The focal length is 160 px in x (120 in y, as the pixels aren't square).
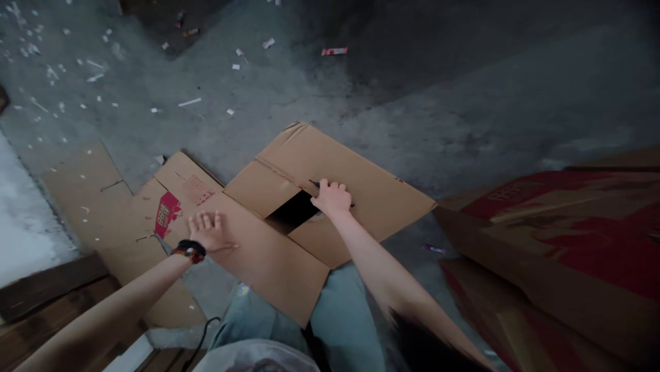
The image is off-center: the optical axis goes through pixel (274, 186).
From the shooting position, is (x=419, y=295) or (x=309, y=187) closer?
(x=419, y=295)

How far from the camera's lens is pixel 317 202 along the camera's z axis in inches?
16.80

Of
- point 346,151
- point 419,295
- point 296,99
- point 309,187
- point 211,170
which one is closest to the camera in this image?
point 419,295

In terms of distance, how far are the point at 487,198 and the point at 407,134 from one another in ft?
1.572

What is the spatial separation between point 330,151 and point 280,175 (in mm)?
163

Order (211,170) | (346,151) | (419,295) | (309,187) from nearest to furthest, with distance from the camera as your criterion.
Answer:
1. (419,295)
2. (346,151)
3. (309,187)
4. (211,170)

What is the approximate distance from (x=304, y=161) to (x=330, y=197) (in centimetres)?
14.6

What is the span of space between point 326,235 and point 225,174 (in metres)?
0.813

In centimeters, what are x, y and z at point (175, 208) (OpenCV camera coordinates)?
(-76.4, 22.7, 124.0)

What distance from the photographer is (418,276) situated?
1.028m

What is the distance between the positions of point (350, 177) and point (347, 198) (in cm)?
7.8

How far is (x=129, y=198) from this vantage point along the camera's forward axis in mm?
1367

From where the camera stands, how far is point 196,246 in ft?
1.089

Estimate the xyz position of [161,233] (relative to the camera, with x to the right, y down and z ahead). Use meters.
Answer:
(-0.958, 0.532, 1.355)

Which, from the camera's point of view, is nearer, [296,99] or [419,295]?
[419,295]

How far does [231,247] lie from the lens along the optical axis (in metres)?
0.421

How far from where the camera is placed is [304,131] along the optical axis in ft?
1.420

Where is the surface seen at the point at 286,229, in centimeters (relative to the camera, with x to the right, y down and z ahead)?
(3.8, 19.5, 54.9)

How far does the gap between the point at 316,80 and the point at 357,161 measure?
758mm

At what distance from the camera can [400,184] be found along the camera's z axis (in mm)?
398

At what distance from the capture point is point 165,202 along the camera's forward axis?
1.251m

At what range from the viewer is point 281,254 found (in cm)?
48.3

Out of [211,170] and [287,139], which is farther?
[211,170]
